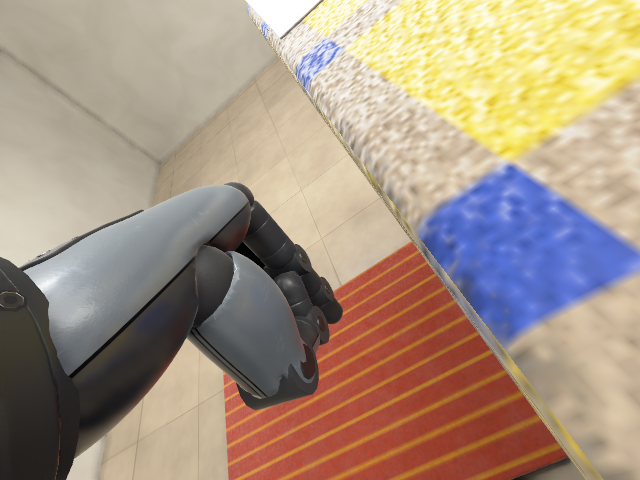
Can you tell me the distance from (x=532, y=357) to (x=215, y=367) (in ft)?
4.274

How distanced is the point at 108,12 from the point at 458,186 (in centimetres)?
312.9

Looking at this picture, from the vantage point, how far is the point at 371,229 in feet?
3.574

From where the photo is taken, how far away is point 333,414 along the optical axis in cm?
81.5

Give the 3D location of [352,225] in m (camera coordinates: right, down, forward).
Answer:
(0.128, -0.057, 1.151)

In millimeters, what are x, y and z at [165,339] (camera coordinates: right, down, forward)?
(-34, 22, 64)

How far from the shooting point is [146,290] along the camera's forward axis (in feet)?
0.203

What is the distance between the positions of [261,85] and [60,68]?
156.5 centimetres

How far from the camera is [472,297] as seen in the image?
0.078 m

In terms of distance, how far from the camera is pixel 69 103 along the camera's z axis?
2.435m

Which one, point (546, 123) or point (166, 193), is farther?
point (166, 193)

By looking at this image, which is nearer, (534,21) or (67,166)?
(534,21)

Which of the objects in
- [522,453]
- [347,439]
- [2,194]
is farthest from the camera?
[2,194]

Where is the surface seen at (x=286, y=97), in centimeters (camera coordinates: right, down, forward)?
(-24.4, -103.7, 212.1)

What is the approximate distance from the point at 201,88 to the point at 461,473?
3.116 metres

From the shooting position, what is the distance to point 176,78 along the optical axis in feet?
8.434

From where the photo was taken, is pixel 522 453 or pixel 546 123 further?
pixel 522 453

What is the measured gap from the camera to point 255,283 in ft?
0.291

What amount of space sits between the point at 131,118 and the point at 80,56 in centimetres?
52.9

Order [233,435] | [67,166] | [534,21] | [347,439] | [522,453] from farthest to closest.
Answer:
1. [67,166]
2. [233,435]
3. [347,439]
4. [522,453]
5. [534,21]

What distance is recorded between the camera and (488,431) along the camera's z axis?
622 millimetres

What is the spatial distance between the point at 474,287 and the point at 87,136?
10.288 ft

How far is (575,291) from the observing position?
0.063 meters
